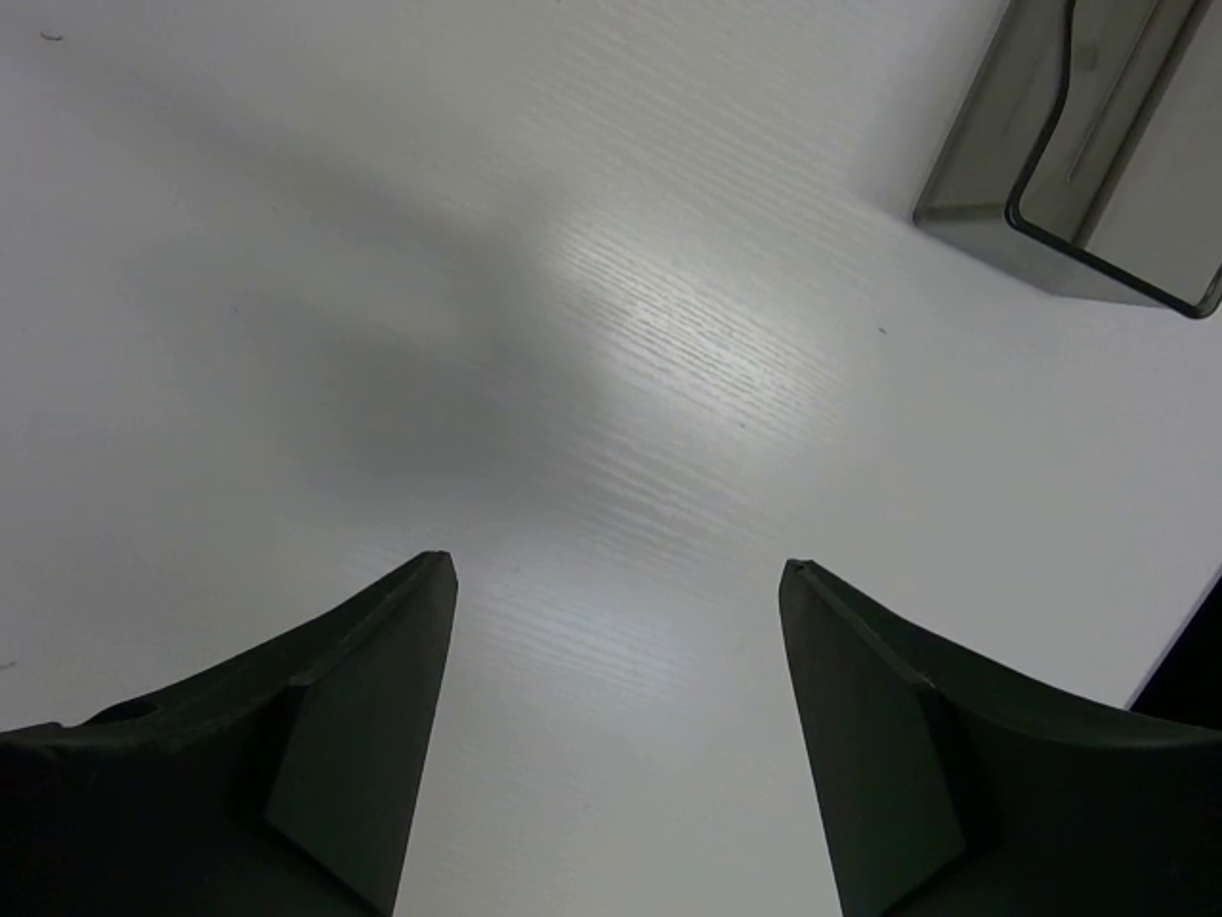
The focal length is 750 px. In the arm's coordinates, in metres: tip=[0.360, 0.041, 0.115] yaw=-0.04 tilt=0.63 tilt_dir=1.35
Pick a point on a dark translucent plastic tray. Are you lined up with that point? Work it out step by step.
Dark translucent plastic tray: at (1079, 153)
Going straight down, the gripper lands at: (565, 443)
Error right in the picture ≈ 0.192 m
Error up in the picture ≈ 0.105 m
Picture right, in the arm's axes = (cos(yaw), sin(yaw)) = (cos(-0.04), sin(-0.04)) = (0.999, -0.040)
Picture up, in the arm's axes = (-sin(yaw), cos(yaw)) = (0.040, 0.999)
Move = error right * picture right + error up * picture up = 0.192 * (0.999, -0.040) + 0.105 * (0.040, 0.999) = (0.196, 0.097) m
Goal = tip + move = (0.360, 0.041) + (0.196, 0.097) = (0.556, 0.138) m
Distance to move = sqrt(0.196^2 + 0.097^2) = 0.219 m
Lined up (within 0.02 m)? 0.219 >= 0.02, so no
